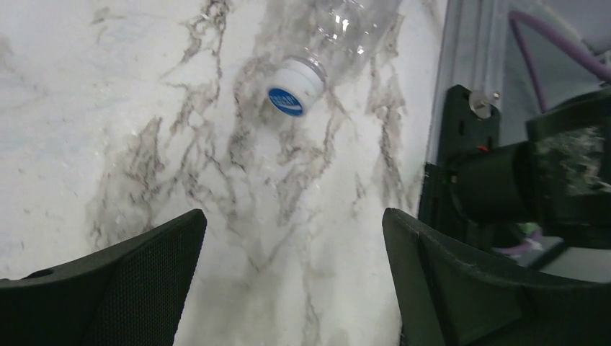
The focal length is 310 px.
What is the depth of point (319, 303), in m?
0.212
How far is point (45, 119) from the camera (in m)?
0.162
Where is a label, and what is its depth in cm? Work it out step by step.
Pixel: (283, 100)
Edge pixels: (269, 91), (302, 113)
Apparent size = sqrt((302 - 269)**2 + (113 - 91)**2) = 40 px
Physical size ~ 2.4 cm
Depth = focal length * physical size / apparent size = 310 * 2.4 / 40 = 18.6 cm
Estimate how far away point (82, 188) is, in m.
0.164
